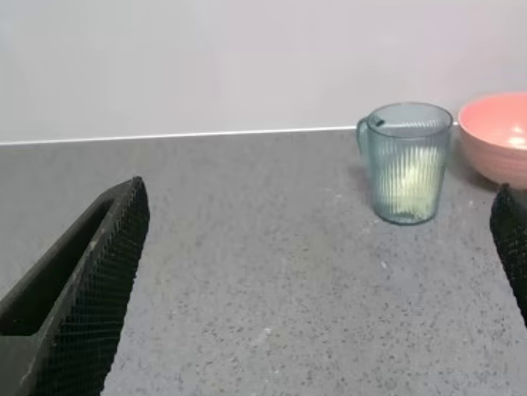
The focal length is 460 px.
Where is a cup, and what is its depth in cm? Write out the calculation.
Pixel: (407, 163)
Edge pixels: (404, 103), (404, 225)
Span in the image = 225 - 103 = 122 px
Physical span ≈ 13.2 cm
Depth = focal length · physical span / span in the image = 460 · 13.2 / 122 = 49.8 cm
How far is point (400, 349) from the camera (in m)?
0.37
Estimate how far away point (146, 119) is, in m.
0.76
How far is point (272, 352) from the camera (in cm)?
38.6
